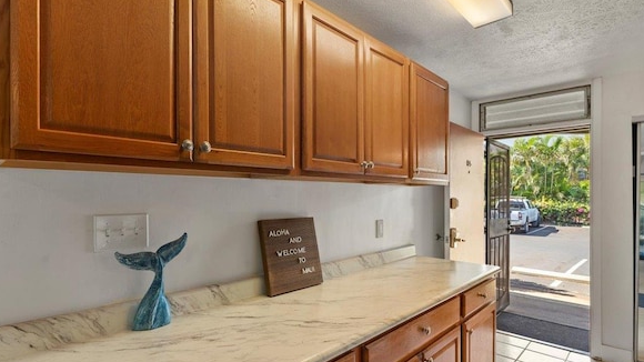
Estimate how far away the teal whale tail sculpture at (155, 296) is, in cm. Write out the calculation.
Edge pixels: (186, 233), (131, 329)
Physical span ≈ 38.8 cm
Span in the image = √((186 - 131)² + (329 - 233)²) = 111 px
Focal length ≈ 340 px
Distance from the camera = focal length × physical span / span in the image = 340 × 38.8 / 111 = 118.8 cm
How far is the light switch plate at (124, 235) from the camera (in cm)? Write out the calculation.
Edge pixels: (92, 233), (149, 231)
Physical span ≈ 20.0 cm
Span in the image = √((149 - 92)² + (233 - 231)²) = 57 px
Distance from the camera = focal length × physical span / span in the image = 340 × 20.0 / 57 = 119.3 cm
